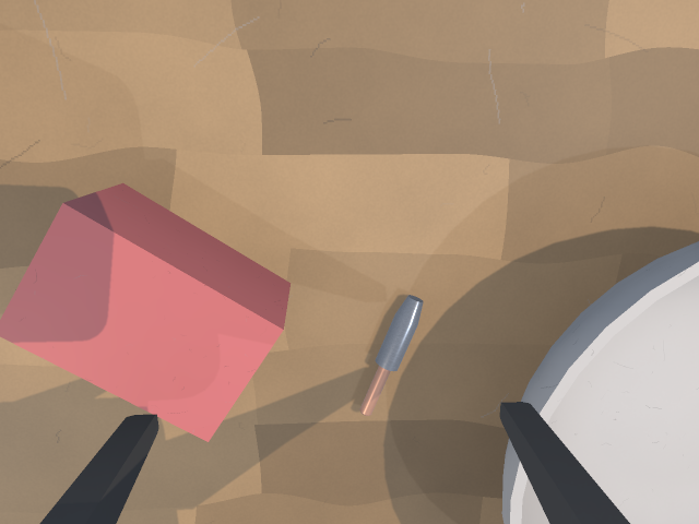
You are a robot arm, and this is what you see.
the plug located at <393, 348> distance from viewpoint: 0.154 metres
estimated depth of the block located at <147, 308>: 0.116 metres
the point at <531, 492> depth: 0.159 metres
